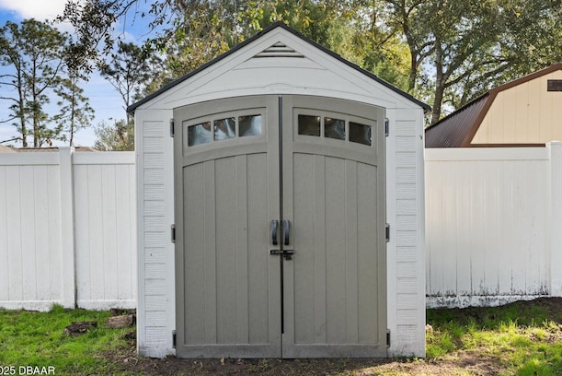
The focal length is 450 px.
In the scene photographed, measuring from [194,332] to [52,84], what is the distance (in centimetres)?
2238

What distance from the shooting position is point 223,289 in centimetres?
395

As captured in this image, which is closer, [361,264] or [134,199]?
[361,264]

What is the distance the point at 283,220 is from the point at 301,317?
87 cm

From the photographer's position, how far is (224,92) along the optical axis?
155 inches

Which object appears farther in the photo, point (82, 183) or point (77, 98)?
point (77, 98)

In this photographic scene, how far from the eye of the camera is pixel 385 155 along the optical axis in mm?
3964

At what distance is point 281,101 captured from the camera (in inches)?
155

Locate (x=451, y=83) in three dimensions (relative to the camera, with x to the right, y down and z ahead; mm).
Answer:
(6004, -3683, 15862)

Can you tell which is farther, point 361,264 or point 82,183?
point 82,183

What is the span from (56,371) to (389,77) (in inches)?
373

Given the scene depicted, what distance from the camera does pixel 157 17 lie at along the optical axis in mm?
6994

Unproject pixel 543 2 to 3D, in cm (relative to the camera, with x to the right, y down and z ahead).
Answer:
(668, -472, 1150)

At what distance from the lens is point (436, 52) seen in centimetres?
1500

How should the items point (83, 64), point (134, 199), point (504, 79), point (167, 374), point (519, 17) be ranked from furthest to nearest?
1. point (504, 79)
2. point (519, 17)
3. point (83, 64)
4. point (134, 199)
5. point (167, 374)

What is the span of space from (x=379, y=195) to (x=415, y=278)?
31.6 inches

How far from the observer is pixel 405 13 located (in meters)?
14.4

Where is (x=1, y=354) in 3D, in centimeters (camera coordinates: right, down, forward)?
(-252, 150, 398)

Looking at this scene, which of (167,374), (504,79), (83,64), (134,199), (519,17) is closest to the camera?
(167,374)

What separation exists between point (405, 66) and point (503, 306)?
1346 cm

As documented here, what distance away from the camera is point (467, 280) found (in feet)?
17.2

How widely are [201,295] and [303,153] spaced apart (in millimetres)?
1550

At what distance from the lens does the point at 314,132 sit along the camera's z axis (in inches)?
156
